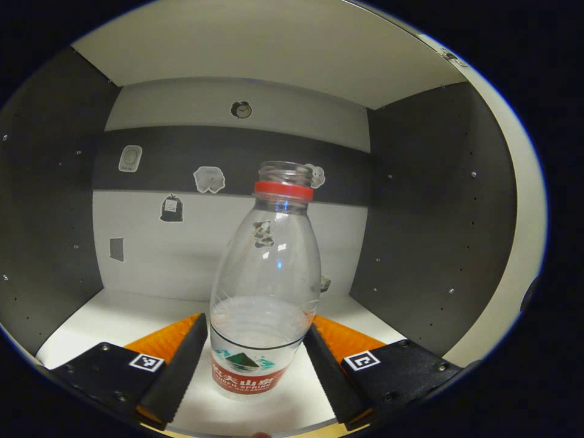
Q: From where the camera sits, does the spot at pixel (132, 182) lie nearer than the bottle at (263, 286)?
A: no
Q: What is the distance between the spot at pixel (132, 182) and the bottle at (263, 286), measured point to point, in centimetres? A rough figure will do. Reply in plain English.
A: The bottle at (263, 286) lies at a distance from the spot at pixel (132, 182) of about 27 centimetres.
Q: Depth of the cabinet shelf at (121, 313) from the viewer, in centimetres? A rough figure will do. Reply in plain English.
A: The cabinet shelf at (121, 313) appears at a camera distance of 18 centimetres.
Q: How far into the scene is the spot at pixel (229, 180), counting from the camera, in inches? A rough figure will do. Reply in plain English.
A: The depth of the spot at pixel (229, 180) is 10 inches.
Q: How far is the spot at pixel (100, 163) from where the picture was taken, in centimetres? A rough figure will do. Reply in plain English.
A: From where the picture was taken, the spot at pixel (100, 163) is about 18 centimetres away.
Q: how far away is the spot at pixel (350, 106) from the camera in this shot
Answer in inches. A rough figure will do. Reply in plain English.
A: The estimated depth of the spot at pixel (350, 106) from the camera is 12 inches.
